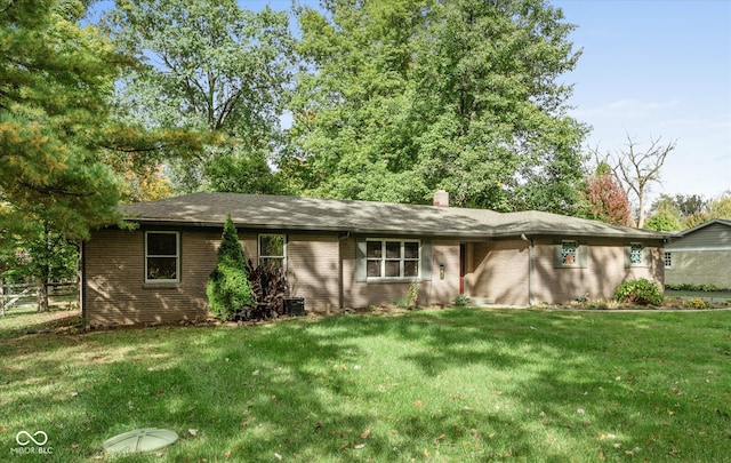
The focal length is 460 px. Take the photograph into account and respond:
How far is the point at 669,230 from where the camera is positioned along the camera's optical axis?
3139cm

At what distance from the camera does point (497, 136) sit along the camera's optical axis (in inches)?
963

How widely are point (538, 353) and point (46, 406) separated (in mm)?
7500

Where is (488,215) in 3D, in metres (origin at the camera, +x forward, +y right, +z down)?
(21.30, 5.63, -0.73)

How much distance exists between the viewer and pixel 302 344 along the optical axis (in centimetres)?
886

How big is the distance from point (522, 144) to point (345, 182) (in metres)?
10.1

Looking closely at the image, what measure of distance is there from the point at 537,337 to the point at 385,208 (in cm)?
1078

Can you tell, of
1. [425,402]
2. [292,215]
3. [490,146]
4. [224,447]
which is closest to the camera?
[224,447]

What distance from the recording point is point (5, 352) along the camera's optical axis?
9023 mm

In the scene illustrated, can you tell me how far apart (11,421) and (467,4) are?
26986 mm

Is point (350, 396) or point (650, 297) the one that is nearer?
point (350, 396)

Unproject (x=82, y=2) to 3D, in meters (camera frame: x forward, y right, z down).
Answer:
(24.30, -14.78, -11.94)

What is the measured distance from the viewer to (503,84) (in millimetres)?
24422

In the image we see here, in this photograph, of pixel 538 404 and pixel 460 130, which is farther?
pixel 460 130

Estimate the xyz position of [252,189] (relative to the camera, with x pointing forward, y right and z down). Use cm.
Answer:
(2642, -640, -240)

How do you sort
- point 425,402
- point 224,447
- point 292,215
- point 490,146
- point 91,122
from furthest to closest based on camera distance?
point 490,146, point 292,215, point 91,122, point 425,402, point 224,447

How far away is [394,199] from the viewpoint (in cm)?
2508

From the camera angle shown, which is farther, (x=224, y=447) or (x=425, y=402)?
(x=425, y=402)

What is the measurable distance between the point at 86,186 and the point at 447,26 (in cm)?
2256

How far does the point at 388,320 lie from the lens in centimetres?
1205

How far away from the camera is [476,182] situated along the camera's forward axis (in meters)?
24.3

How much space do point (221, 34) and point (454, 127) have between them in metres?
14.4

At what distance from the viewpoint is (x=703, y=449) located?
4492 mm
